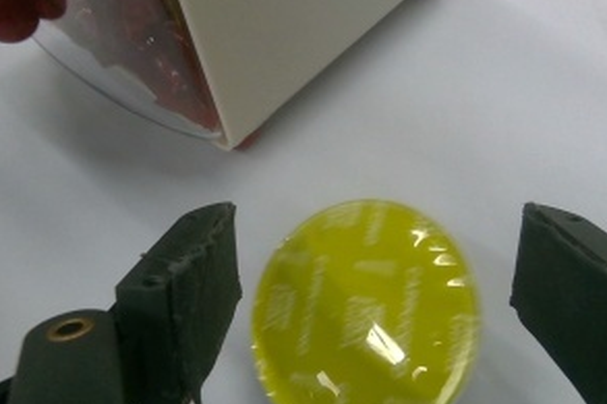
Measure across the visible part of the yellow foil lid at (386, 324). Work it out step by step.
Real size ≈ 5.0 cm
Opposite edges: (253, 324), (477, 324)
Size in the image = 477 - 253 = 224 px
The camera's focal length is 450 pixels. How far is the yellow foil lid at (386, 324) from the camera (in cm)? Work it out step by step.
Depth = focal length × real size / size in the image = 450 × 5.0 / 224 = 10.0 cm
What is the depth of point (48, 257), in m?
0.145
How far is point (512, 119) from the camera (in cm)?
17.0
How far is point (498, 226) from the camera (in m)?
0.147
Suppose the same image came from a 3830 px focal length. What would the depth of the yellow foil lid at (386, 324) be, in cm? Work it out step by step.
Depth = focal length × real size / size in the image = 3830 × 5.0 / 224 = 85.5 cm
